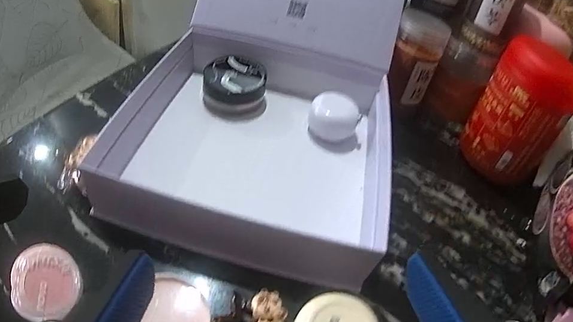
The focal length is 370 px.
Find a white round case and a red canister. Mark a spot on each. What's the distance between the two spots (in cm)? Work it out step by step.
White round case: at (333, 115), depth: about 34.7 cm
Red canister: at (518, 113), depth: about 30.6 cm
Difference in the image plane: about 18.3 cm
Depth difference = 34.7 - 30.6 = 4.1 cm
Total distance = sqrt(difference in the image plane^2 + depth difference^2) = sqrt(18.3^2 + 4.1^2) = 18.8 cm
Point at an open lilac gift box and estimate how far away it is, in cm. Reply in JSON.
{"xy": [233, 258], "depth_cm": 26.2}
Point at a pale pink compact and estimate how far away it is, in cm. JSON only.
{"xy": [170, 315], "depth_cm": 21.1}
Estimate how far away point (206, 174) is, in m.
0.318
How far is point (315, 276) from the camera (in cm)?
25.7
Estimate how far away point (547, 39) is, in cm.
32.6
